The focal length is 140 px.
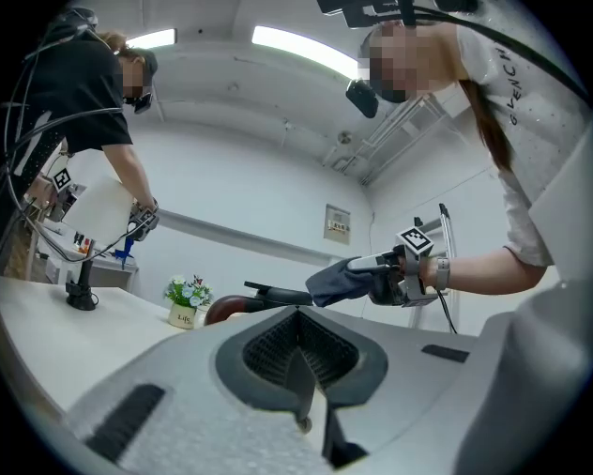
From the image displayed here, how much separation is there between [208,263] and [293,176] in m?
1.678

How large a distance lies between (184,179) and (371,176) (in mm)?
3140

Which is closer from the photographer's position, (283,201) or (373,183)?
(283,201)

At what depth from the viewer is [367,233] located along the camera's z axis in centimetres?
231.3

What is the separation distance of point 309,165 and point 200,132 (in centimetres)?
192.9

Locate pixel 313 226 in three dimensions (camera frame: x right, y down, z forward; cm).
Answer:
(24.3, -15.1, 196.3)

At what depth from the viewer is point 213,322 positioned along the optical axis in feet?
0.447

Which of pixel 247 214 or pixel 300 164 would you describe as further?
pixel 300 164

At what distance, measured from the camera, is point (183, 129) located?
64.61 inches

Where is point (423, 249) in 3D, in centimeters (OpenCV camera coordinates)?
(25.3, 2.4, 22.7)

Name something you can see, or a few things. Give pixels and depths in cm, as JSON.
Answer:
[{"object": "kettle handle", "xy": [232, 306], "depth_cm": 15.4}, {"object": "cloth", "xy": [341, 278], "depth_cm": 26.2}]

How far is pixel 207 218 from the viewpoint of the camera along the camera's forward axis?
150.8 centimetres

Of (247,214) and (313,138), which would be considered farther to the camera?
(313,138)

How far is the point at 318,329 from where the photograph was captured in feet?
0.262

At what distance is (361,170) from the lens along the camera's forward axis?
2460 millimetres

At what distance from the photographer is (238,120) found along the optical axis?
179.2cm

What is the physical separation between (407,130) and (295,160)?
191.4 cm

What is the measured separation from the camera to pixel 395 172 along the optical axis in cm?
201.7
